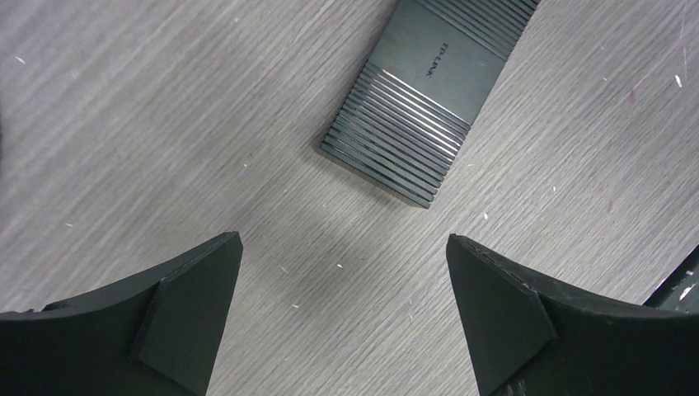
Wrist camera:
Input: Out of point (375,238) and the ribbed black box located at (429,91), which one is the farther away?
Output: point (375,238)
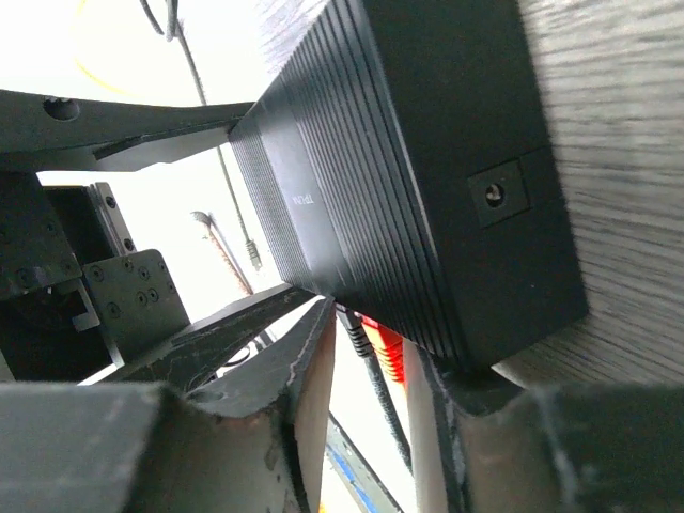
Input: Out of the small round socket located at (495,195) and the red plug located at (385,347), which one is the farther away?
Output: red plug
